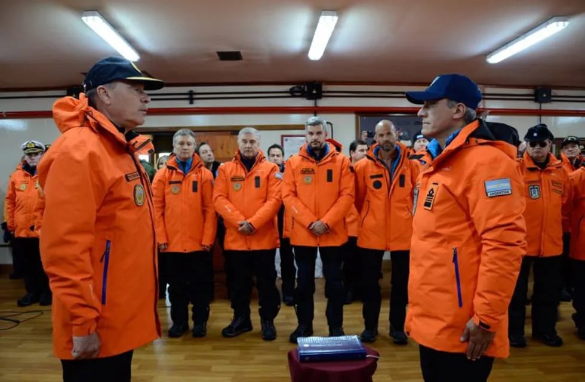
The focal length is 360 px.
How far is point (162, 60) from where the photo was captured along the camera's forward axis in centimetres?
509

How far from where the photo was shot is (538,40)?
4332 millimetres

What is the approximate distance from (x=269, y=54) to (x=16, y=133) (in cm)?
465

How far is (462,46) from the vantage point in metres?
4.76

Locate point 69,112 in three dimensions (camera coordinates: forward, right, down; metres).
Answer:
(1.31, -0.81, -0.29)

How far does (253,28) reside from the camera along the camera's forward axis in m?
4.14

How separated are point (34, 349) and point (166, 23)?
3418mm

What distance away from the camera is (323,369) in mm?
1592

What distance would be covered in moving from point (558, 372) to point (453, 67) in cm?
443

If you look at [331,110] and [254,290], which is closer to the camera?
[254,290]

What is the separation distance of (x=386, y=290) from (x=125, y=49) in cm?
454

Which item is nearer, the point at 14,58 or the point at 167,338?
the point at 167,338

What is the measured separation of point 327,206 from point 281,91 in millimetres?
3700

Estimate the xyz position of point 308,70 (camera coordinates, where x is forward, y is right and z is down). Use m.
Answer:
(5.59, 0.26, -1.88)

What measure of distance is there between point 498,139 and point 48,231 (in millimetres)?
1592

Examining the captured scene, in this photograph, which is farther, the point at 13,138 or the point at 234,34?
the point at 13,138

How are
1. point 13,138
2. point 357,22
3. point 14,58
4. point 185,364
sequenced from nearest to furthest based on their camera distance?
point 185,364 < point 357,22 < point 14,58 < point 13,138

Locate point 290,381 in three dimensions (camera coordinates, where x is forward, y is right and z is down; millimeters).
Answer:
(2490, -14, 1323)

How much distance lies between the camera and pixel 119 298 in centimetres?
127

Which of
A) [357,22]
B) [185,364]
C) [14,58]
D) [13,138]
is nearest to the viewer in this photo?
[185,364]

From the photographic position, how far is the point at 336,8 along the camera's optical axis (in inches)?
144

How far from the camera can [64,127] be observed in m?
1.29

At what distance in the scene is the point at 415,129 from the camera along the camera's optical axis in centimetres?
640
